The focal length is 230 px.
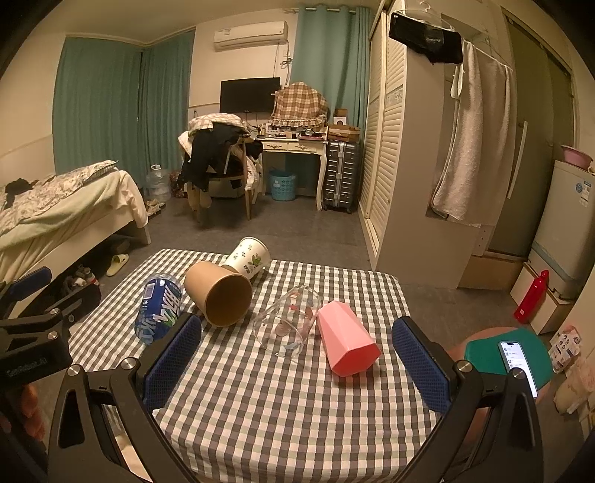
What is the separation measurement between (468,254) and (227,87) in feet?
9.440

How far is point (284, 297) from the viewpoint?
0.391 metres

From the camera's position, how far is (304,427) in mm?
199

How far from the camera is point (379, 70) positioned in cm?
145.2

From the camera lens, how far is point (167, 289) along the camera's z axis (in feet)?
0.994

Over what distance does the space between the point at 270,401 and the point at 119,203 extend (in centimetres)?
151.8

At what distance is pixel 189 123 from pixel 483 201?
2011mm

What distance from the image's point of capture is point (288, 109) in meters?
2.107

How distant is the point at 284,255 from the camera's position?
150.0 cm

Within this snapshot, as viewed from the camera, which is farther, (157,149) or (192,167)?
(157,149)

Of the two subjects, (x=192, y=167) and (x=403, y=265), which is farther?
(x=192, y=167)

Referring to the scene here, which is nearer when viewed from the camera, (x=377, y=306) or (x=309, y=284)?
(x=377, y=306)

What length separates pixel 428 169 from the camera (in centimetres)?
93.7

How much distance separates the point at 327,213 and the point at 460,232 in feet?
4.417

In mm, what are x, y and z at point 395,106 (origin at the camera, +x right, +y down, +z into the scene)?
(637, -935, 1183)

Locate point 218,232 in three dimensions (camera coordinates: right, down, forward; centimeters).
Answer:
(-63.0, -13.6, 175.0)

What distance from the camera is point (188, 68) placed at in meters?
2.098

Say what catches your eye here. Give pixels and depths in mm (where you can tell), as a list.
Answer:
- clear glass [288,321]
- blue clear cup [158,310]
- checked table [283,420]: 206 mm
- white patterned paper cup [249,257]: 405 mm
- pink faceted cup [346,344]: 245 mm
- brown paper cup [219,297]: 360 mm
